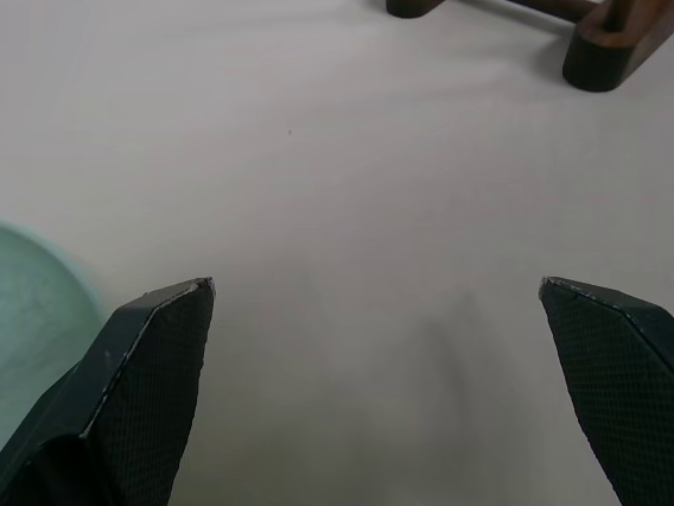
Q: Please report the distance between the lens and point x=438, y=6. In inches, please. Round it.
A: 9in.
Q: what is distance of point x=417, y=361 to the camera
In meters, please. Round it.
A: 0.12m.
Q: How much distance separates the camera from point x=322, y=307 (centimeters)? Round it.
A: 14cm.
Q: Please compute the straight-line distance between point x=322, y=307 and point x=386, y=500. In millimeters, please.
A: 53mm.
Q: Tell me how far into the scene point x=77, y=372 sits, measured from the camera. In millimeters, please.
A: 63mm.
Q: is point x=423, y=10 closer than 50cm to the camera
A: Yes.
